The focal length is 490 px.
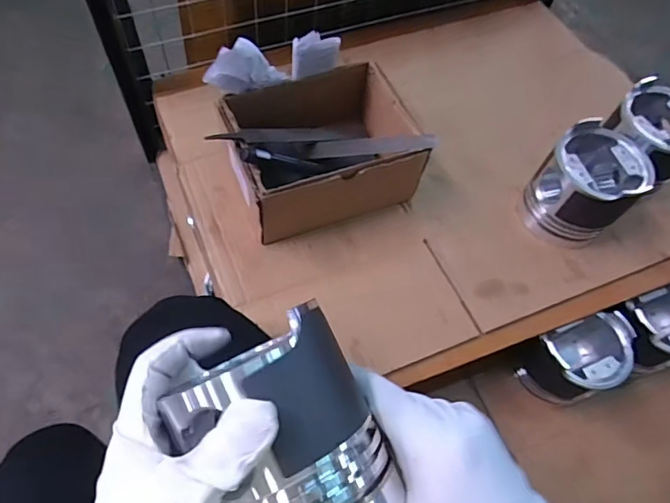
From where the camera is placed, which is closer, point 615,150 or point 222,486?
point 222,486

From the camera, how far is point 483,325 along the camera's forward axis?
0.535 meters

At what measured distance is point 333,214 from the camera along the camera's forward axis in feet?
1.790

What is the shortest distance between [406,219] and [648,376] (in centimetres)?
36.5

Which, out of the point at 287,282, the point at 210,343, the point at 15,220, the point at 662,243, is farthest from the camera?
the point at 15,220

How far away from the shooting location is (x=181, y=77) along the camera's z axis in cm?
68.7

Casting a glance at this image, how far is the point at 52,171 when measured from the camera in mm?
972

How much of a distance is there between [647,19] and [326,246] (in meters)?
1.678

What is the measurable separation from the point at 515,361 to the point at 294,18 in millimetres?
550

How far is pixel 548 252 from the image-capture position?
588 millimetres

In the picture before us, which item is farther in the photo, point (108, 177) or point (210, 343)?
point (108, 177)

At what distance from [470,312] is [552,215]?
14.5 centimetres

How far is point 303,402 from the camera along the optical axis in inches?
9.31

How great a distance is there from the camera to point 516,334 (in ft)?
1.774

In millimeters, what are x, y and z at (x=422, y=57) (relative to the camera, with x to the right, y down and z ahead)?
(140, -313, 811)

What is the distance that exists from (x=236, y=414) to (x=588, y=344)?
52.3 cm

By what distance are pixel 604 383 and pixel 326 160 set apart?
0.372 metres

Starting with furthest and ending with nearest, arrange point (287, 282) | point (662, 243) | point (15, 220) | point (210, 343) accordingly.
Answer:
point (15, 220)
point (662, 243)
point (287, 282)
point (210, 343)

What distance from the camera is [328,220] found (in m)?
0.553

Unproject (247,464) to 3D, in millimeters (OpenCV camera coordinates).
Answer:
(-36, 88, 201)

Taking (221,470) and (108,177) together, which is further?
(108,177)

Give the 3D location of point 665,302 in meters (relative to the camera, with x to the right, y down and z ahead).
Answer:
(0.401, 0.062, 0.637)

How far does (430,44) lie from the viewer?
0.822m
